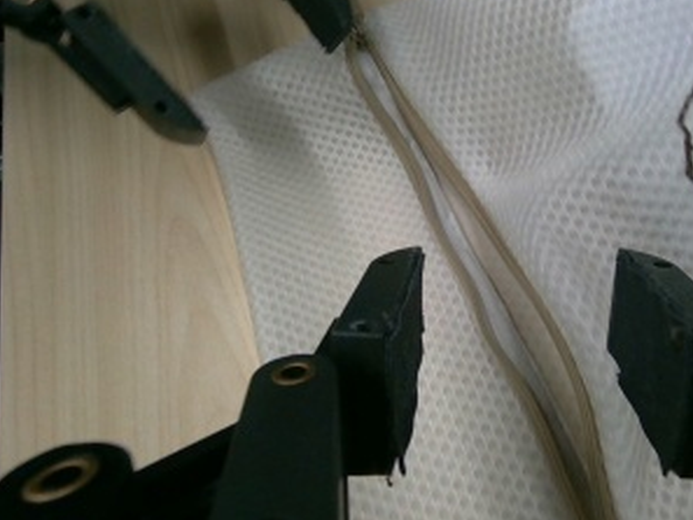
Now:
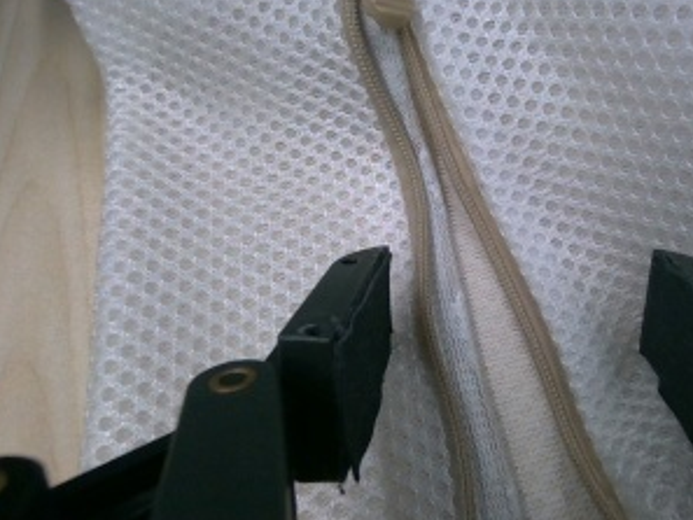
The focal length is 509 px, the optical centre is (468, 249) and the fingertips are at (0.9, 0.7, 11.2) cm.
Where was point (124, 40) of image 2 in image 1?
[223, 117]
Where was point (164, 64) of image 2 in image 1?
[249, 126]
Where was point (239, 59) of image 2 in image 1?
[294, 113]
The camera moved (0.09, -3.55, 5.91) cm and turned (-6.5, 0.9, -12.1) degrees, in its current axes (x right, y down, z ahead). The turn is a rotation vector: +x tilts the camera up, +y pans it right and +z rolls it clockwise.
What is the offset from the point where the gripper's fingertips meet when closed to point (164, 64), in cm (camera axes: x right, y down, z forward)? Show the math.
Same point in image 1: (249, 126)
Lens distortion: small
With the camera's turn undone = (249, 126) rotated by (6.5, -0.9, 12.1) degrees = (269, 15)
Disparity in x = 269 - 164 = 105 px
Pixels from centre = 269 - 468 = -199 px
Depth = (focal length · move right - pixels from centre · move ahead) / disparity = (509 · 0.09 - (-199) · 5.91) / 105 = (45.81 - (-1176.09)) / 105 = 1221.9 / 105 = 11.6 cm
Right of the camera = (x - centre x) · depth / focal length = (164 - 468) · 11.6 / 509 = -6.9 cm
Down from the camera = (y - centre y) · depth / focal length = (64 - 249) · 11.6 / 509 = -4.2 cm
From the fingertips = (right, down, depth) - fingertips = (-6.9, -4.2, 11.6) - (0.9, 0.7, 11.2) = (-7.8, -4.9, 0.4) cm
Would closing now pinch that exact spot? no
